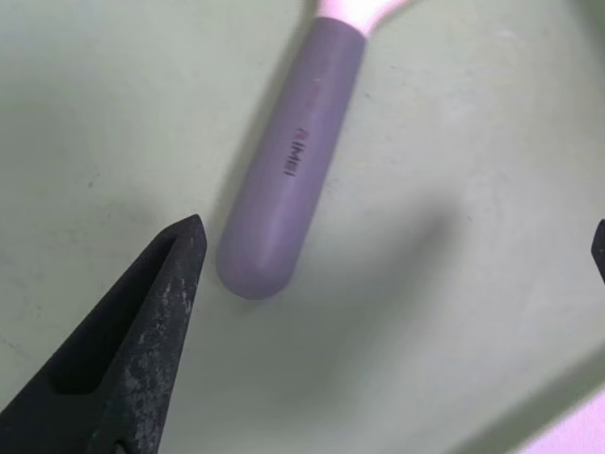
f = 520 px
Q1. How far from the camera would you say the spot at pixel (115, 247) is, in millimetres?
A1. 175 mm

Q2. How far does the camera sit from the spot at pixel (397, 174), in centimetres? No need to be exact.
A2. 17 cm

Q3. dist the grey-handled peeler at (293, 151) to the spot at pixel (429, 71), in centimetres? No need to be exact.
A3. 6 cm

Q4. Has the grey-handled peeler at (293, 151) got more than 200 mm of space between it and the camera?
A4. no

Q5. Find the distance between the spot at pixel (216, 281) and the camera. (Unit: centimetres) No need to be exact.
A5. 17 cm

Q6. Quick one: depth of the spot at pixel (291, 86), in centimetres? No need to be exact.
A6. 16 cm

